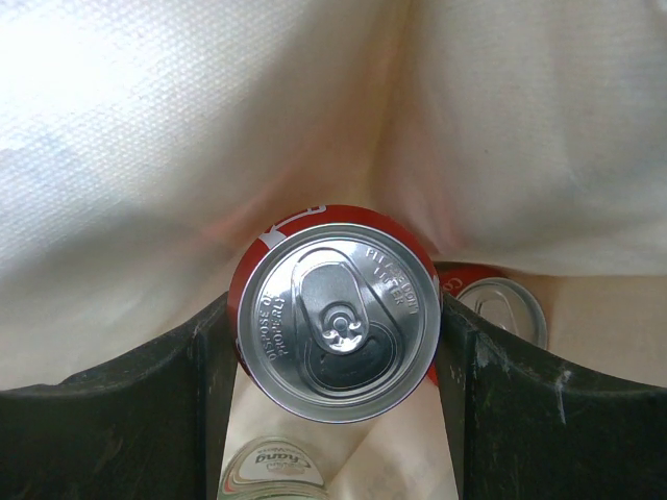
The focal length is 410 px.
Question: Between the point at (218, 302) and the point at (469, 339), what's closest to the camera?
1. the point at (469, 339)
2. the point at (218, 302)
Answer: 1

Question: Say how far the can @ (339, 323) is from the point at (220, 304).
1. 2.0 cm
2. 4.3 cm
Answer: 2

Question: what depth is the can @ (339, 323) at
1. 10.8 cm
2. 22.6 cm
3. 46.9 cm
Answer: 1

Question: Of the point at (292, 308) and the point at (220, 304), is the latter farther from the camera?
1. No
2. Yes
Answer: 2

